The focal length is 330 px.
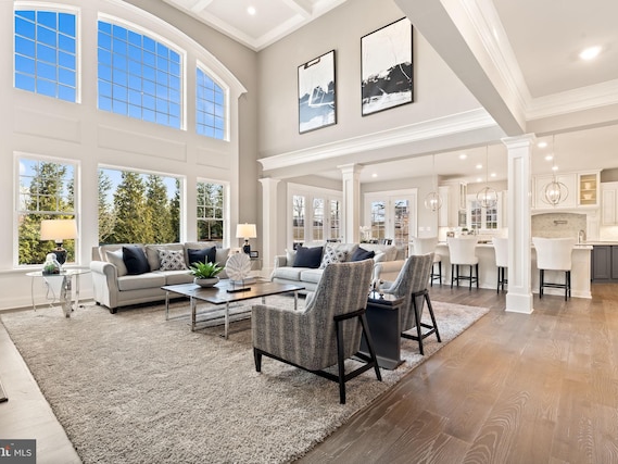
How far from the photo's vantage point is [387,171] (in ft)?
31.4

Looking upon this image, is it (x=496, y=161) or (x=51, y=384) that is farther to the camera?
(x=496, y=161)

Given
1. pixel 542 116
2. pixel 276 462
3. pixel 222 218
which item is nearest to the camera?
pixel 276 462

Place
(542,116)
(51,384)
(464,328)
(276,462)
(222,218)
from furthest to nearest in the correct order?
(222,218) → (542,116) → (464,328) → (51,384) → (276,462)

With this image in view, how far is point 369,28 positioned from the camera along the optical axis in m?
5.97

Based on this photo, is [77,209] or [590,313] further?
[77,209]

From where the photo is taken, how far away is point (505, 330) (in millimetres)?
3723

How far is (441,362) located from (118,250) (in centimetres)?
472

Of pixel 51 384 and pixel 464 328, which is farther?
pixel 464 328

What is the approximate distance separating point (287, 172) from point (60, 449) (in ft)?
20.3

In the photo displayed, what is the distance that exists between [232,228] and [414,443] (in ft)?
20.1

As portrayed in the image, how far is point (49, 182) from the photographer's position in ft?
16.7

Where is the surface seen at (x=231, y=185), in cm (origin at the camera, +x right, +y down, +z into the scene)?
(-170, -103, 732)

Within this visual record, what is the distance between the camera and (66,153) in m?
5.15

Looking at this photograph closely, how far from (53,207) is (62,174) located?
1.73 ft

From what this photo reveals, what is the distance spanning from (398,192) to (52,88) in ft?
30.0

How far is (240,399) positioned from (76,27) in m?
6.35

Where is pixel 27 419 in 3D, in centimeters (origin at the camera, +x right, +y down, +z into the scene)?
(-164, 110, 193)

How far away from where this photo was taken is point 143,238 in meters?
6.04

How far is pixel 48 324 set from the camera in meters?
3.86

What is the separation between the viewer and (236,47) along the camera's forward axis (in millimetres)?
7520

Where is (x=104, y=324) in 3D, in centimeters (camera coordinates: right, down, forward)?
(-240, 108, 389)

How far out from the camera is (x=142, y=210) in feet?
20.0
